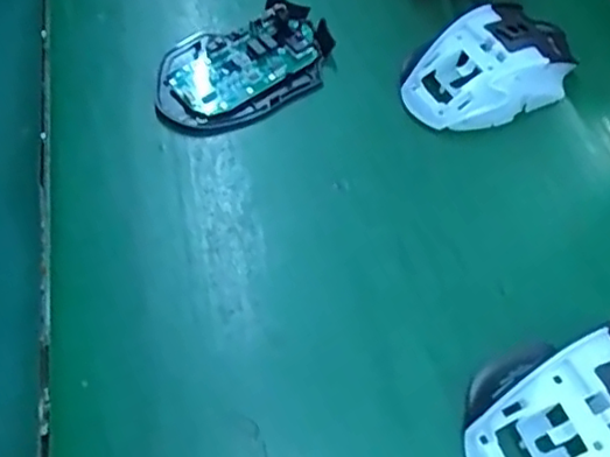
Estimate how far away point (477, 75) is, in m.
0.410
